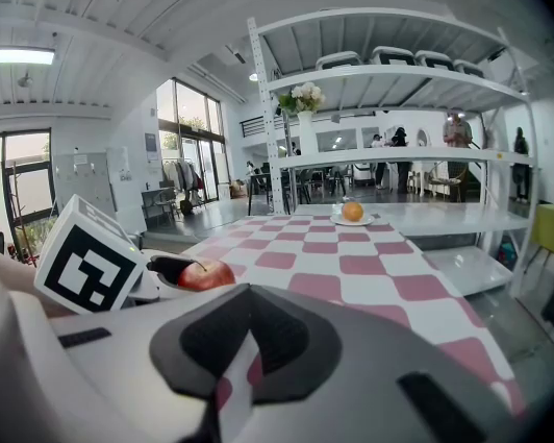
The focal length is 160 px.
<question>Looking from the camera, how much further away is point <158, 83> than the apple at <204, 275>? Report lengths in meters. Return JSON.</question>
<answer>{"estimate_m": 1.23}</answer>
<question>What's the depth of point <236, 190> in this frame? Report lengths in meters. Return JSON.</question>
<answer>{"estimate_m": 5.19}</answer>
<question>Say the depth of point <121, 197>. Report lengths in meters. Return JSON.</question>
<answer>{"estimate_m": 1.90}</answer>
<question>distance camera point <143, 187>
Report lengths in meters. Return JSON.</question>
<answer>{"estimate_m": 2.54}</answer>
<question>How far is point <166, 103> from me, looking through this camera? Report lengths in meters. Return JSON.</question>
<answer>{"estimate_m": 2.94}</answer>
<question>How far off is point <150, 138> from whoever took this picture? Report lengths in meters. Return JSON.</question>
<answer>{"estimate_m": 2.55}</answer>
